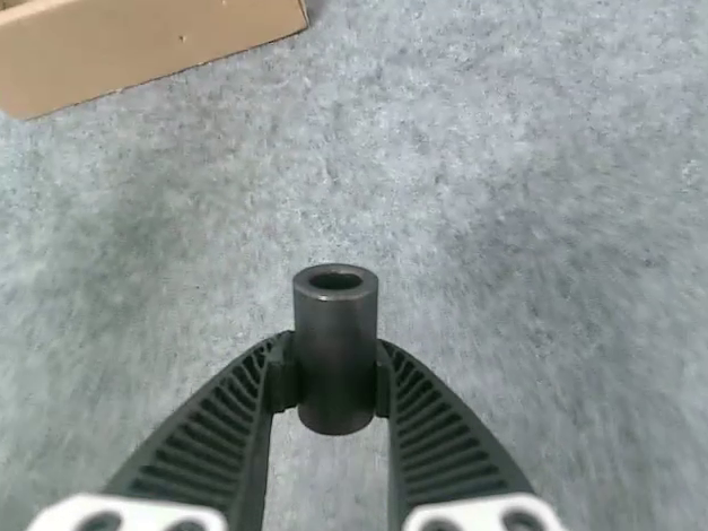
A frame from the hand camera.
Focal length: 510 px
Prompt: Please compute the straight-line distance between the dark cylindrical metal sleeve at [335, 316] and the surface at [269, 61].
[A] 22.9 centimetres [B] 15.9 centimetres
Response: A

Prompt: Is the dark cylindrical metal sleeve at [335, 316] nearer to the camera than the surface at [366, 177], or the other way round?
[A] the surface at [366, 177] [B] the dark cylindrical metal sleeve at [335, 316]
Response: B

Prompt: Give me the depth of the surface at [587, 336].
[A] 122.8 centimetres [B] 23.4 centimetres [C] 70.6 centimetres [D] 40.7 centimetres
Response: B

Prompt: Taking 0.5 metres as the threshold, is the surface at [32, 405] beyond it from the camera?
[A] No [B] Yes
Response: A

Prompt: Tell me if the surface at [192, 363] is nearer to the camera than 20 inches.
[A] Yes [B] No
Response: A

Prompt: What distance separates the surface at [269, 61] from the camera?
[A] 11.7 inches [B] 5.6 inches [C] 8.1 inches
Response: A

